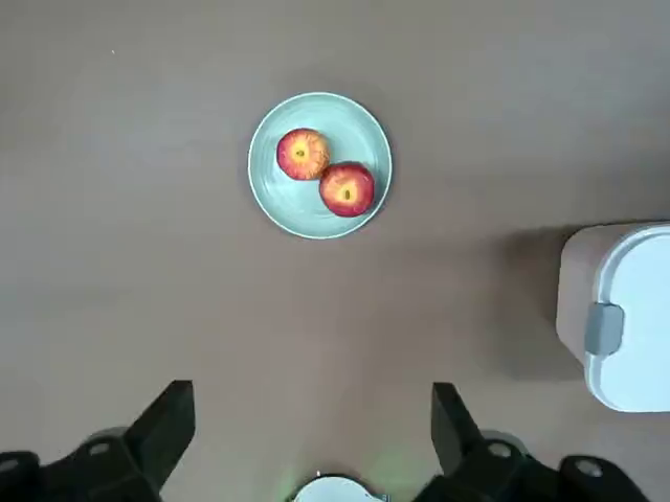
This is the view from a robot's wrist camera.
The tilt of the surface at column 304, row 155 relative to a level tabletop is 3 degrees.
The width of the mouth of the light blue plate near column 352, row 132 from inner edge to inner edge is 7 inches.
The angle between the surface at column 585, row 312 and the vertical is 14 degrees.
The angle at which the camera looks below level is 76 degrees.
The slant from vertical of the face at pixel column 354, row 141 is 85 degrees.
